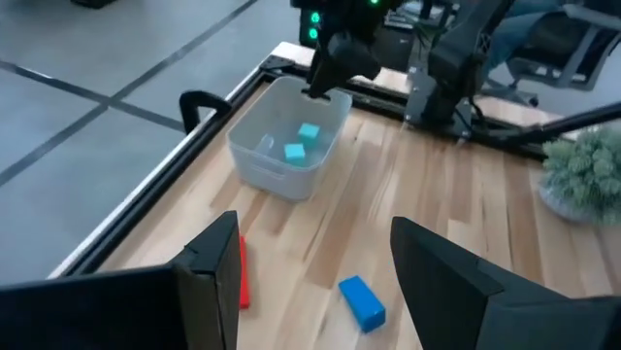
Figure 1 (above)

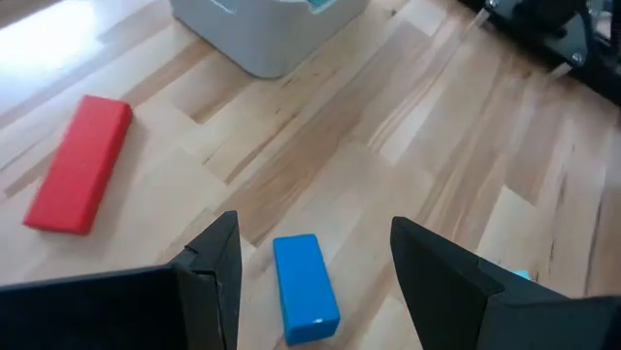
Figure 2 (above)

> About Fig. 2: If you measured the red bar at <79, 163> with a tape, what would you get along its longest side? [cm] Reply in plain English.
Around 9.2 centimetres, longest side.
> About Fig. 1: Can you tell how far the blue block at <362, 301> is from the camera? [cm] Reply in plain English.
I'd say 36.6 centimetres.
